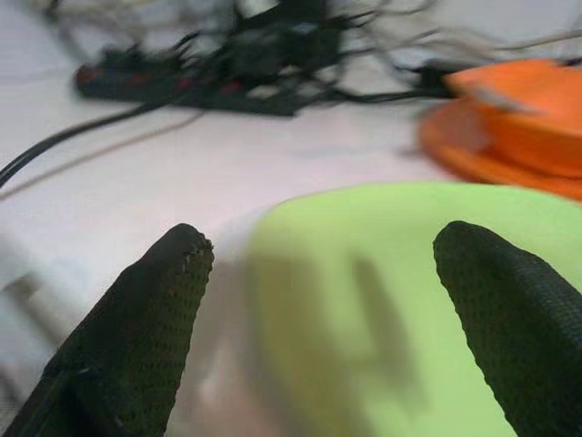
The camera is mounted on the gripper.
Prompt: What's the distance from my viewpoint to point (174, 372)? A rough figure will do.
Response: About 0.07m.

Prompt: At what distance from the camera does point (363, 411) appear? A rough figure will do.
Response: Approximately 0.12m.

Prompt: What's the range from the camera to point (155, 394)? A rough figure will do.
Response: About 0.06m.

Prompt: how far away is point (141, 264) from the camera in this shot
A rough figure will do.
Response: The depth is 0.08m.

